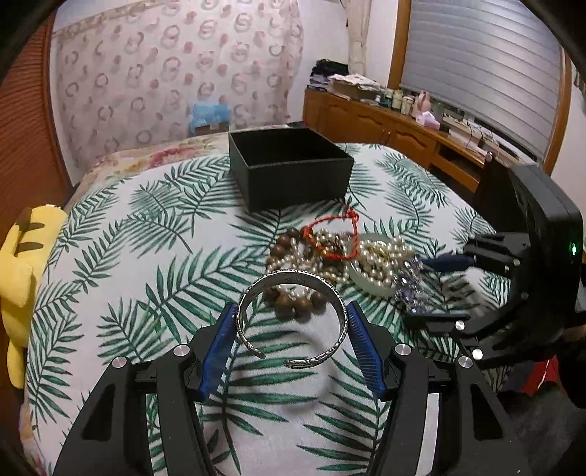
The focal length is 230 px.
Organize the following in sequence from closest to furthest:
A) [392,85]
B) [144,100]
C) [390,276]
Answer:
[390,276], [144,100], [392,85]

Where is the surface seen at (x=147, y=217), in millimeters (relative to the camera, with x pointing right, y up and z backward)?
(-174, 38, -229)

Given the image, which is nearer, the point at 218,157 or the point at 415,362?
the point at 415,362

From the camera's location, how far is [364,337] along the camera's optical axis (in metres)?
0.087

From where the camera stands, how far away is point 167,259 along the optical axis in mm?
191

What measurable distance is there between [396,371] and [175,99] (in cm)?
220.2

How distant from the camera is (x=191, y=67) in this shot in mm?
1309

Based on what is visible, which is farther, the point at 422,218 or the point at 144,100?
the point at 144,100

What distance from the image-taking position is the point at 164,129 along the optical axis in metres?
1.574

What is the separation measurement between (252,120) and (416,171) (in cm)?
197.4

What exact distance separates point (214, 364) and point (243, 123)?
2253 millimetres

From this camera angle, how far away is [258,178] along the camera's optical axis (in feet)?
0.708

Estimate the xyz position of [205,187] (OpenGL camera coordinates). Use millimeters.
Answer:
(-117, 83, -278)

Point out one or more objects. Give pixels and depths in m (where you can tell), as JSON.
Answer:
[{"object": "bedspread", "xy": [147, 227], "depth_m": 0.219}, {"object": "black box", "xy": [293, 165], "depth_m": 0.219}, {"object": "silver cuff bracelet", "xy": [293, 315]}]

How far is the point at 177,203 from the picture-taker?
25.0cm

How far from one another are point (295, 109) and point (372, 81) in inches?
35.12

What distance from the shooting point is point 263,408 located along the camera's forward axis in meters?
0.115

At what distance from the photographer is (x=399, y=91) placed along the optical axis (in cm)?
142.2
